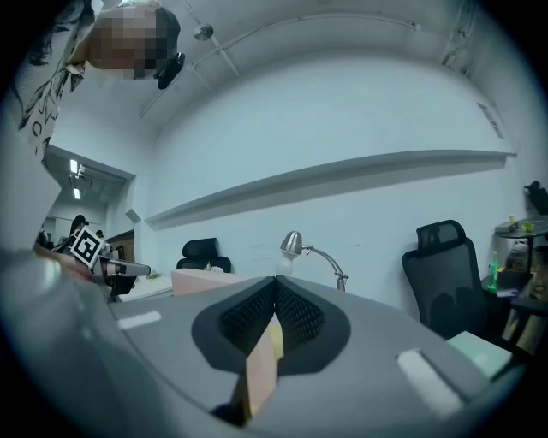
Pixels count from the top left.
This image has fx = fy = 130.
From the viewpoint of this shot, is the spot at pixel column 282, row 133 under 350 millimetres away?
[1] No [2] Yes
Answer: 1
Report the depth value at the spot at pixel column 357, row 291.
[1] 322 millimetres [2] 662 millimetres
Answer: 2
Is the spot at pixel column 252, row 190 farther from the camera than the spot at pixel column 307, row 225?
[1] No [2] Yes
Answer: 2
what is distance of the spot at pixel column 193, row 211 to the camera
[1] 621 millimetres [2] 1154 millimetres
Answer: 2
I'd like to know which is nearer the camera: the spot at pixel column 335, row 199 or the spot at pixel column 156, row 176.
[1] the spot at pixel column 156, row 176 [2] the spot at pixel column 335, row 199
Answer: 2
